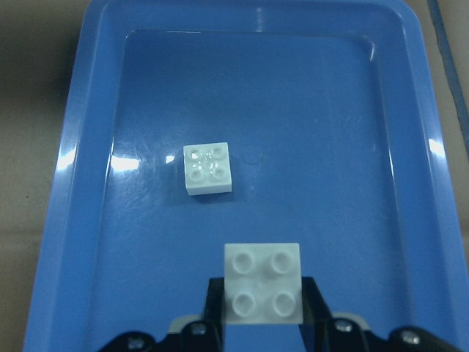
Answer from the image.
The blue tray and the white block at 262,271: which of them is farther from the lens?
The blue tray

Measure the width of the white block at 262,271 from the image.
0.031 m

